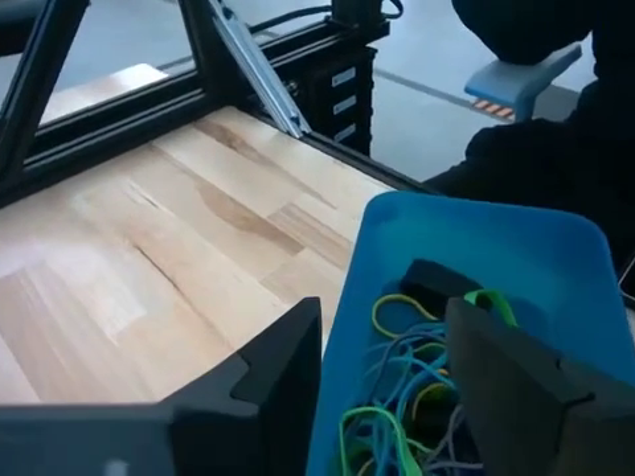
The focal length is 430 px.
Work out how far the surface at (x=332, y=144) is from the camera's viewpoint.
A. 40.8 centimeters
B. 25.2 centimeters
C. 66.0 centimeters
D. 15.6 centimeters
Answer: A
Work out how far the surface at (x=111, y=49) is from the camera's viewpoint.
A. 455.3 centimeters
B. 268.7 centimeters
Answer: B
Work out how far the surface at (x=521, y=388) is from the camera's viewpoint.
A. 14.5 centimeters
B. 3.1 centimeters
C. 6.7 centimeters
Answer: C
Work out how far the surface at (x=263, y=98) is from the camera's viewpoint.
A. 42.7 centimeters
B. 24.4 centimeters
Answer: A
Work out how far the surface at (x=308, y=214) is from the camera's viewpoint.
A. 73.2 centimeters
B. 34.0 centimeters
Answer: B
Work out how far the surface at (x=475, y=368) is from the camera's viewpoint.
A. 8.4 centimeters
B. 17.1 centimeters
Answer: A
